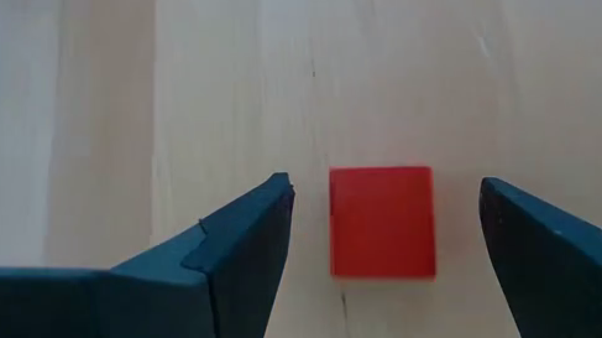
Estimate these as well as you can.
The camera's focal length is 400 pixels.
Camera-to-red block range? Answer in inches. Tell me briefly.
=> The depth is 4.6 inches.
How much do I need to move up or down, in my own frame, to center the gripper on the red block? Answer in inches. Tell me briefly.
=> Should be 0.4 inches down.
